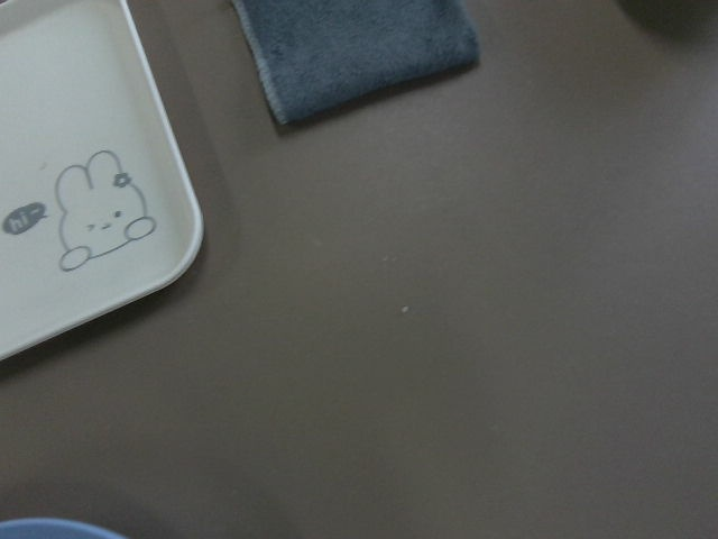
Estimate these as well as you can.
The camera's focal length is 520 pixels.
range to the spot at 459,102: 291 mm
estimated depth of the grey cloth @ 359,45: 295 mm
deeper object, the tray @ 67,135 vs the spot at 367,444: the tray @ 67,135
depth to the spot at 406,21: 297 mm
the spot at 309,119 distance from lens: 300 mm
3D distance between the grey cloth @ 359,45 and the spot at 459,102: 66 mm
